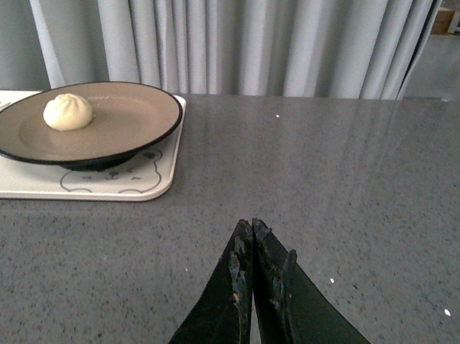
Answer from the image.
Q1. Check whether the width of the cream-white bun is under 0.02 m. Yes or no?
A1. No.

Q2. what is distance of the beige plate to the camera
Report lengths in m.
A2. 0.446 m, roughly.

